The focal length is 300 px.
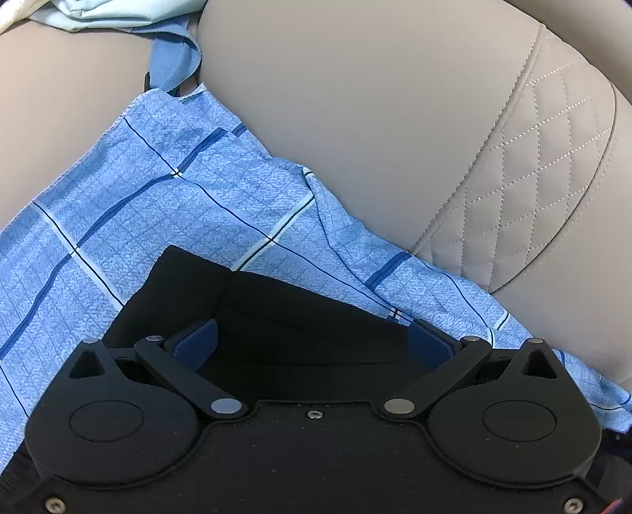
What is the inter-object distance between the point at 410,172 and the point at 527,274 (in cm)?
12.5

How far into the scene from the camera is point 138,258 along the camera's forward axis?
17.3cm

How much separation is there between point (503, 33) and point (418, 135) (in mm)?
110

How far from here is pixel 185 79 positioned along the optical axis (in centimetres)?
25.2

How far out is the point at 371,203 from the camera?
0.765ft

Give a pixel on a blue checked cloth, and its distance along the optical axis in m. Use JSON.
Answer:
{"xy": [158, 206], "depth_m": 0.202}

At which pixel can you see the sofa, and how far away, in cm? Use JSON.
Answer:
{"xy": [375, 119], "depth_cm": 19.9}

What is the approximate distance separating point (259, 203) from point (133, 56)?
0.217 metres

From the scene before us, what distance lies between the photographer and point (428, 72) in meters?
0.167

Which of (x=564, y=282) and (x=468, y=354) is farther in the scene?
(x=564, y=282)

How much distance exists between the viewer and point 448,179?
0.629 ft

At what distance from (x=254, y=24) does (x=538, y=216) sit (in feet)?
0.953

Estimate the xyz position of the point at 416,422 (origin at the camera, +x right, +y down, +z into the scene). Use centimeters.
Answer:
(2.2, 3.8, 5.3)

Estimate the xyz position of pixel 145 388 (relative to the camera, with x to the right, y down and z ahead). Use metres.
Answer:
(-0.042, 0.035, 0.059)

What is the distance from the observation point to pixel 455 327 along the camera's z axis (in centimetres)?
19.3

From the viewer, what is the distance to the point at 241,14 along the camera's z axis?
21.5cm

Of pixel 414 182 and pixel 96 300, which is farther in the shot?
pixel 414 182

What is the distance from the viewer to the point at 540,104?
138mm

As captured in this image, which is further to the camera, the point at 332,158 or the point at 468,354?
the point at 332,158
